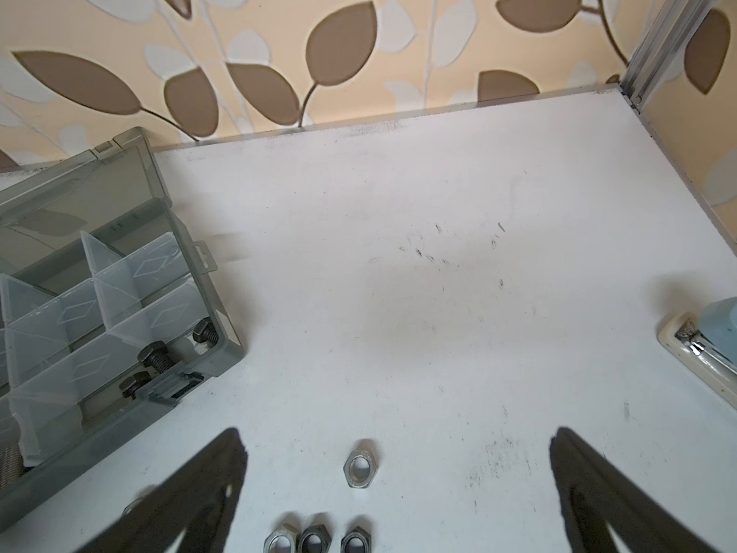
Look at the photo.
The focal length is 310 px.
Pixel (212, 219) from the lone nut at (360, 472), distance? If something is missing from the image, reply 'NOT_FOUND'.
Roughly 32.4 cm
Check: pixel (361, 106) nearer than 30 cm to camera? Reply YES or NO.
NO
